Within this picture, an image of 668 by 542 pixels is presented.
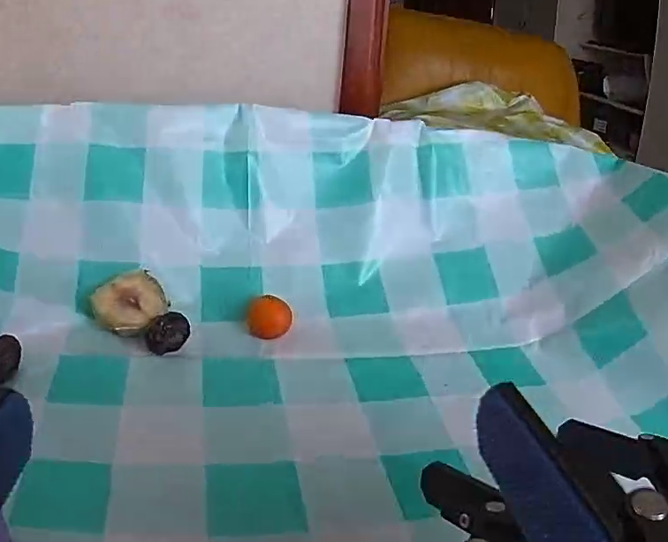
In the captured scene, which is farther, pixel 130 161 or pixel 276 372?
pixel 130 161

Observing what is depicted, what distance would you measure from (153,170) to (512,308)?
37.3 cm

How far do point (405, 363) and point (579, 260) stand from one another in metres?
0.214

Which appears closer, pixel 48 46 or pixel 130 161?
pixel 130 161

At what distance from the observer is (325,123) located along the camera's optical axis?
0.540 meters

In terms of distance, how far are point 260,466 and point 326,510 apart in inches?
2.10

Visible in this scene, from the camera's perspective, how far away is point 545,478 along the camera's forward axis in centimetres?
8.7

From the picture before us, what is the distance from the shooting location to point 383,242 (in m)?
0.538

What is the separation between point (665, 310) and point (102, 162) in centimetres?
53.5

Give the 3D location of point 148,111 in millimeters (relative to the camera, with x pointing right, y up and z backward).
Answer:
(-180, 156, -494)

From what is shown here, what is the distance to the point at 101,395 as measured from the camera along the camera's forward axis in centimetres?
36.2

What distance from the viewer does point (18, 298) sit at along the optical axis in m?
0.396

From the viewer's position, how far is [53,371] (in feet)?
1.229

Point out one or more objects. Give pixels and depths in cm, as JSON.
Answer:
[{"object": "pale dried fruit slice", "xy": [125, 302], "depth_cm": 43.1}, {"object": "dark wrinkled fruit", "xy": [168, 333], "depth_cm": 40.3}]

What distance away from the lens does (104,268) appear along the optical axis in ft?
1.529

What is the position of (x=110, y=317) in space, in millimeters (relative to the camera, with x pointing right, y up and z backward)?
(-182, -40, -418)

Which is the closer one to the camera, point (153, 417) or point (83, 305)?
point (153, 417)

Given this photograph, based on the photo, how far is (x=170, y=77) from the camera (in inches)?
32.72
